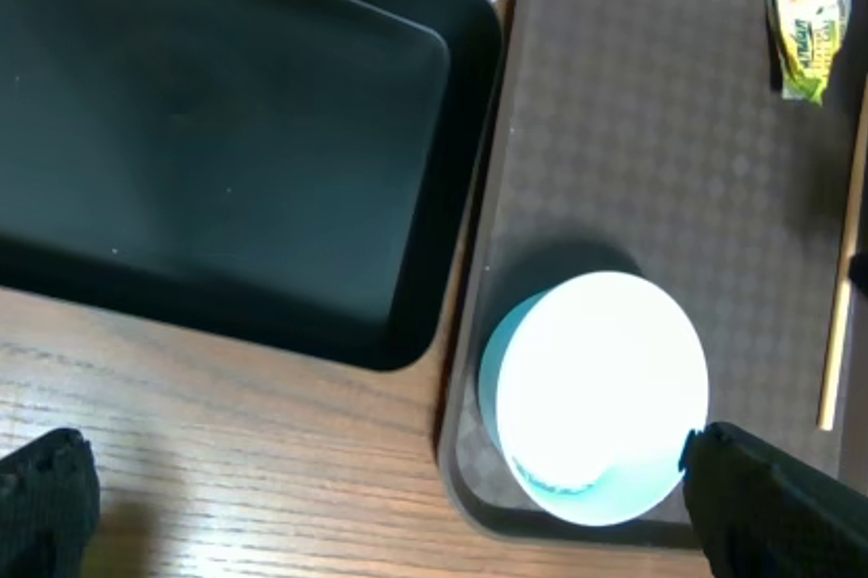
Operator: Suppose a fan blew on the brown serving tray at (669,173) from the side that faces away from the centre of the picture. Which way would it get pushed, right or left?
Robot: Left
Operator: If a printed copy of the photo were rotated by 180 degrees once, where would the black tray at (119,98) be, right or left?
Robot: Right
